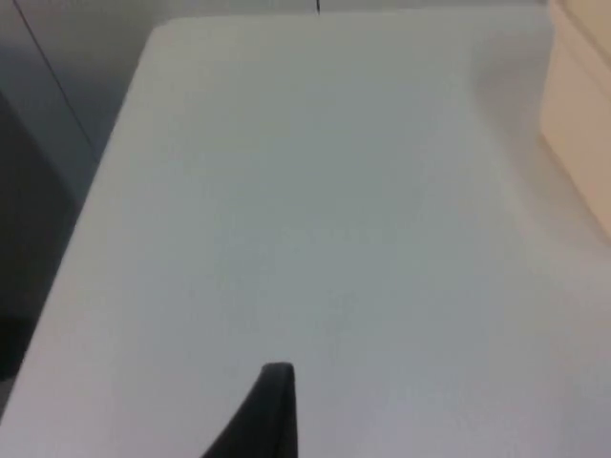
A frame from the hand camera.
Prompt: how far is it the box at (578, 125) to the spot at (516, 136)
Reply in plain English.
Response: Looks like 8.5 cm.

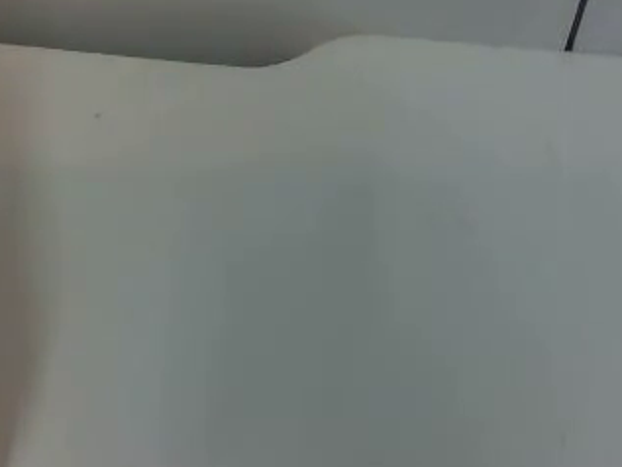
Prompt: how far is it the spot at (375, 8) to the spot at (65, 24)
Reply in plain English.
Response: Looks like 16.7 cm.

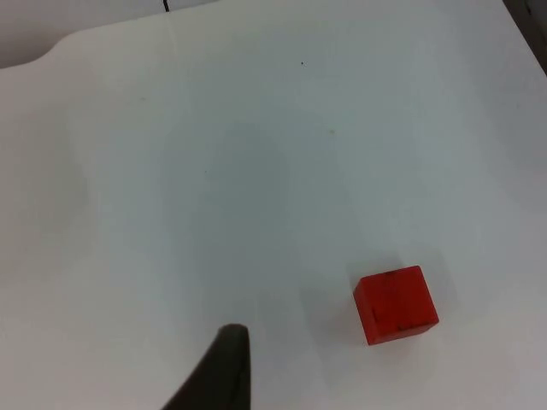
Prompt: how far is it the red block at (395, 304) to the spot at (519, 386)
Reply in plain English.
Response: Looks like 13.0 cm.

